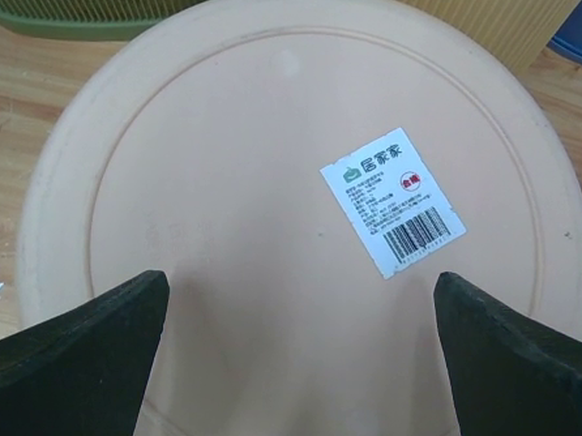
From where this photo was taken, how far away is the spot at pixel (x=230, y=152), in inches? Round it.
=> around 7 inches
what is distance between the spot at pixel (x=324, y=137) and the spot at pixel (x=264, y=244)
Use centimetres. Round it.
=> around 4 centimetres
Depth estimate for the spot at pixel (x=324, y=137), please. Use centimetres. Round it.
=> around 17 centimetres
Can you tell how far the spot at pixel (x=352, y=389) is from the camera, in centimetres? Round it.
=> around 15 centimetres
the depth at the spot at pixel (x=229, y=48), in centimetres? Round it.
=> around 18 centimetres
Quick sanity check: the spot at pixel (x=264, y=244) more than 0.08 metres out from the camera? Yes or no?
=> yes
